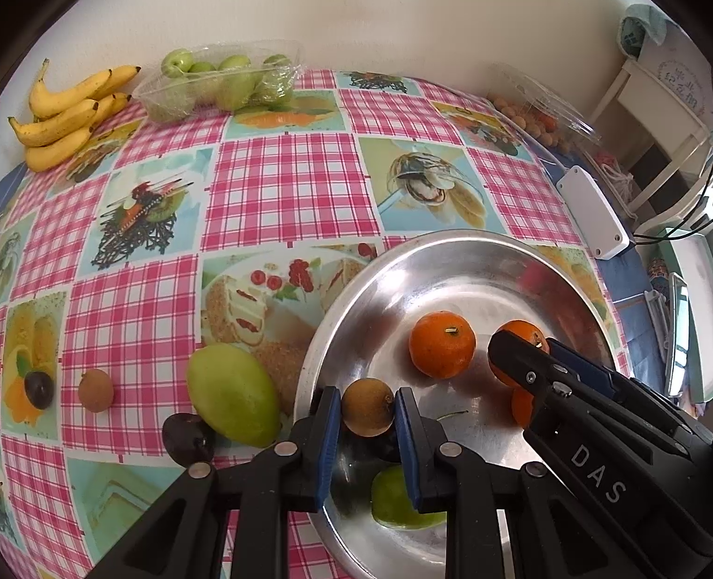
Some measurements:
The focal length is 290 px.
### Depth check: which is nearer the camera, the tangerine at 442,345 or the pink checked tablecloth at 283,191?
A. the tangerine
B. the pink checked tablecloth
A

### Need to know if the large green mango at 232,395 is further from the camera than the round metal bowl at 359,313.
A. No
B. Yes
A

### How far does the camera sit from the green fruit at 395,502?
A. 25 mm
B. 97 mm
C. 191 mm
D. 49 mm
B

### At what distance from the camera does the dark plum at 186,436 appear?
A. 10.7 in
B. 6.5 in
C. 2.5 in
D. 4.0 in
D

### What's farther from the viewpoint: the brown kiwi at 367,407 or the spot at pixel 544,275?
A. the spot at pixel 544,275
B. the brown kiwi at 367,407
A

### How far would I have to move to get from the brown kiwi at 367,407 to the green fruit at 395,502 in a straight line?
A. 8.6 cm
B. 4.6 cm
B

